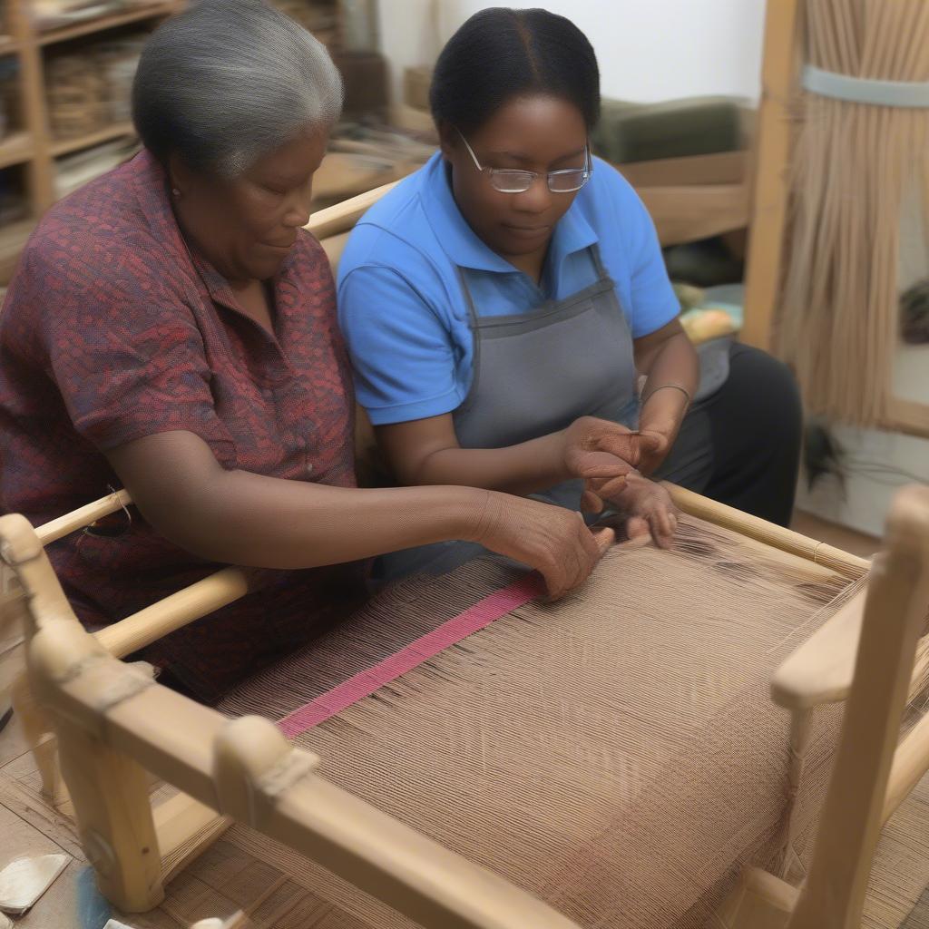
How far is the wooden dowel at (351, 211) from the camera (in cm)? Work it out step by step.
Edges: (309, 218), (397, 183)
Real size ≈ 14.6 cm
Size in the image = √((397 - 309)² + (218 - 183)²) = 95 px
Focal length ≈ 1200 px
Distance = focal length · real size / size in the image = 1200 · 14.6 / 95 = 184.4 cm
